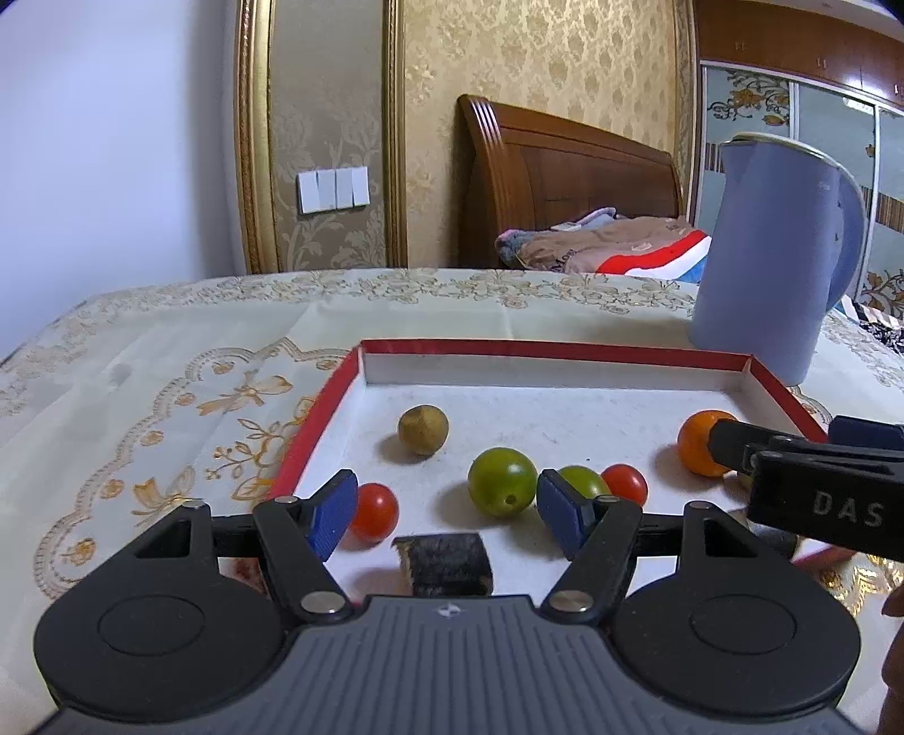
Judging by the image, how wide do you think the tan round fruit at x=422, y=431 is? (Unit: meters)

0.029 meters

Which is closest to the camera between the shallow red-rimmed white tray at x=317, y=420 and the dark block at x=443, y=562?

the dark block

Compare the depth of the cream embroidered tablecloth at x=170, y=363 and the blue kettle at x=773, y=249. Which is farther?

the cream embroidered tablecloth

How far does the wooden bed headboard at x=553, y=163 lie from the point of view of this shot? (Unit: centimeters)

126.3 centimeters

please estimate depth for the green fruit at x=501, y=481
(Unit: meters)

0.188 meters

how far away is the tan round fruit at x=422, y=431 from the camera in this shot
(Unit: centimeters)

23.0 centimeters

